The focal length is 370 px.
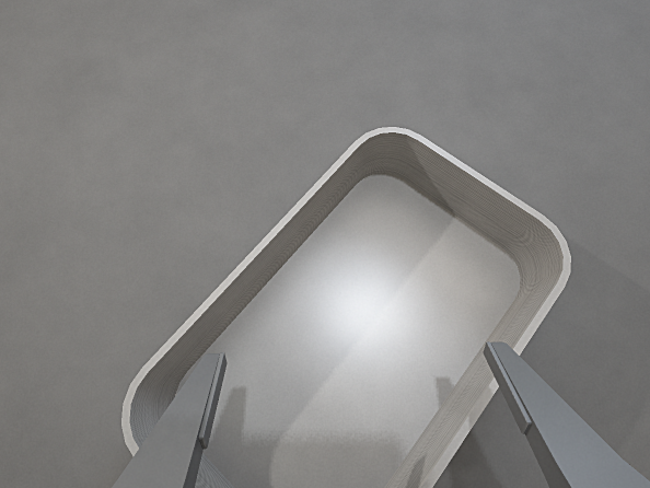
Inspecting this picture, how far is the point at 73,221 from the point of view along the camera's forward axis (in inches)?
8.28

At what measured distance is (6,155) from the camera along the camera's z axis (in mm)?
226

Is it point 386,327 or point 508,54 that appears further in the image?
point 508,54

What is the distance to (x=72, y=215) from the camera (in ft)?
0.69

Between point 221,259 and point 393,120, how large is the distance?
0.13m

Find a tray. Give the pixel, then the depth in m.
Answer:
(361, 329), 0.182 m

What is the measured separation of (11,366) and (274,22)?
252 millimetres

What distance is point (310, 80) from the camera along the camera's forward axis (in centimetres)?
23.4

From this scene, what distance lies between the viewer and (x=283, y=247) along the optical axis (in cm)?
17.7

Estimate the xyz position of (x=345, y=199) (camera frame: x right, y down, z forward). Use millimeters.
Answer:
(11, -24, 204)

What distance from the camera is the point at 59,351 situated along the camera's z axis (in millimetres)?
188

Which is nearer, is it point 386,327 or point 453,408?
point 453,408

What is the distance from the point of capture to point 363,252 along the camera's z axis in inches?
7.63

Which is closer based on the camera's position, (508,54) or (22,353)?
(22,353)

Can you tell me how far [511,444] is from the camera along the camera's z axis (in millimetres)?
166

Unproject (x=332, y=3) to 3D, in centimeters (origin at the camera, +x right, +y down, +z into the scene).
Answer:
(0.5, -16.6, 25.4)

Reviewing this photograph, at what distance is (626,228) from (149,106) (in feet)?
0.93

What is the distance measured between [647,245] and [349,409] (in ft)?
0.57
